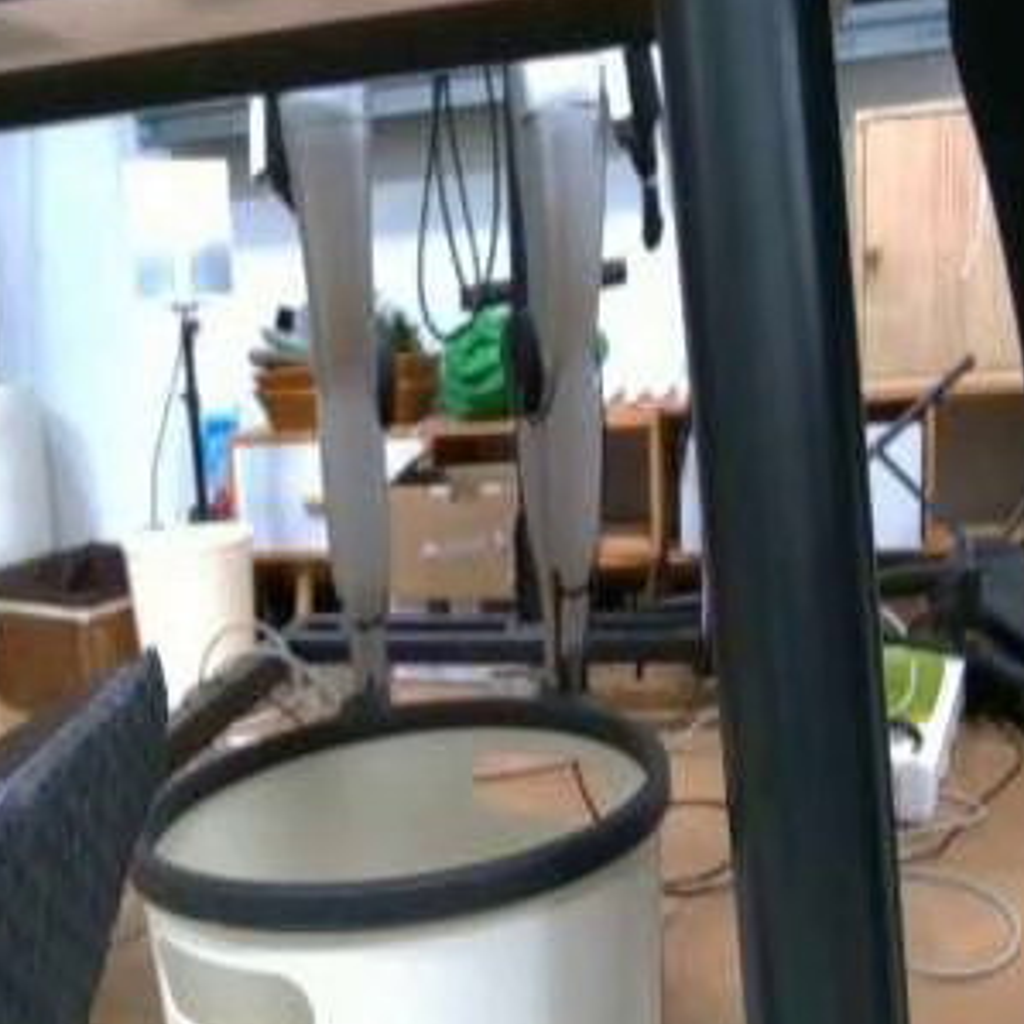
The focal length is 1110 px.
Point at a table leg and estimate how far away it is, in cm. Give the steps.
Pixel: (768, 707)
Endpoints: (716, 637), (872, 623)
Size in pixels = sqrt((872 - 716)**2 + (637 - 623)**2) = 157 px
Real size ~ 4.4 cm
Depth = focal length * real size / size in pixels = 1110 * 4.4 / 157 = 31.1 cm
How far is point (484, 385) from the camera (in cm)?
232.9
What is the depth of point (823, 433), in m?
0.299
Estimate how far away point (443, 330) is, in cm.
263.5
